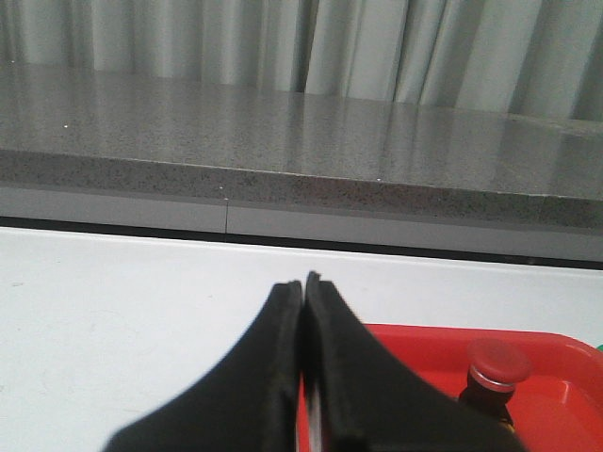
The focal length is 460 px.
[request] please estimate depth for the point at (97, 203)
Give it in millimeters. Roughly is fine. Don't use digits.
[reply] Five hundred fifty-one millimetres.
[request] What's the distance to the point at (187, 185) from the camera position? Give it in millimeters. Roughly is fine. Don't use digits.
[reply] Five hundred forty-one millimetres.
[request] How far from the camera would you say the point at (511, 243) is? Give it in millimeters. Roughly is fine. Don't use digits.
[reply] Five hundred ninety-eight millimetres.
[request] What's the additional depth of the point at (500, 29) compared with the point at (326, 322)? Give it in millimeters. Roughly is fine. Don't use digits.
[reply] Nine hundred seventeen millimetres.
